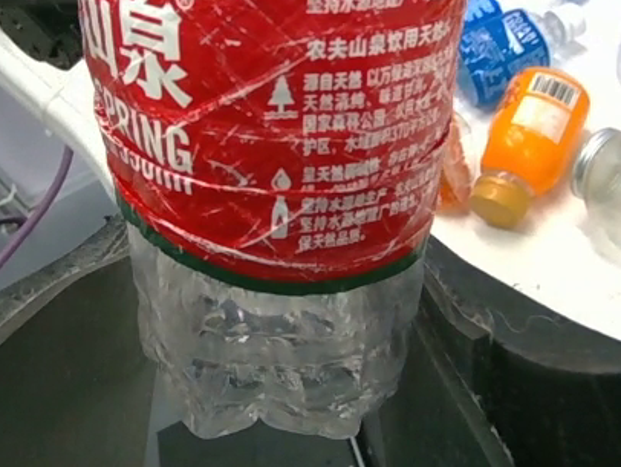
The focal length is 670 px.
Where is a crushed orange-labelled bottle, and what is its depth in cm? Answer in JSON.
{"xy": [458, 176], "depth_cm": 49.6}
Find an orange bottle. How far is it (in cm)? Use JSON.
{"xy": [534, 138], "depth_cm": 46.8}
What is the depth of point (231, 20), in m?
0.07
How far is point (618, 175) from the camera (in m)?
0.42
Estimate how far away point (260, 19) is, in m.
0.07
